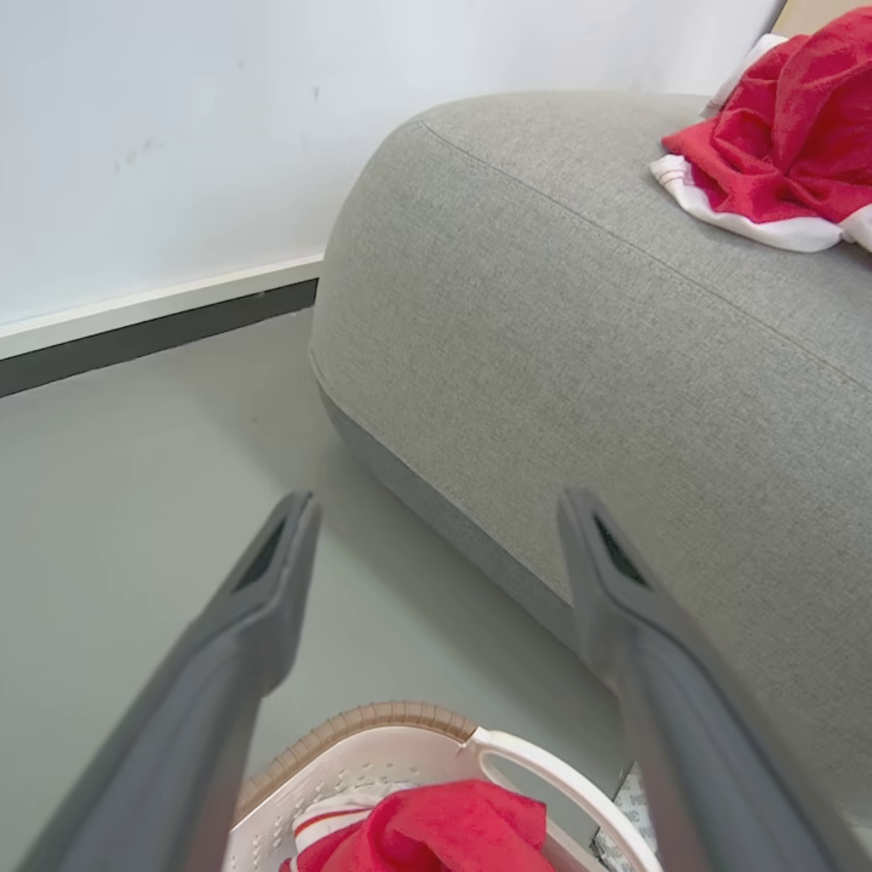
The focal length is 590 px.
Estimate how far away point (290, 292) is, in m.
0.717
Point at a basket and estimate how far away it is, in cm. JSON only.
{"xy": [389, 743], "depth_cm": 28.5}
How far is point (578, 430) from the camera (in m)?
0.347
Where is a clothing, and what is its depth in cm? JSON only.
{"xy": [464, 827], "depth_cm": 23.1}
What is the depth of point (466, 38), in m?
0.666
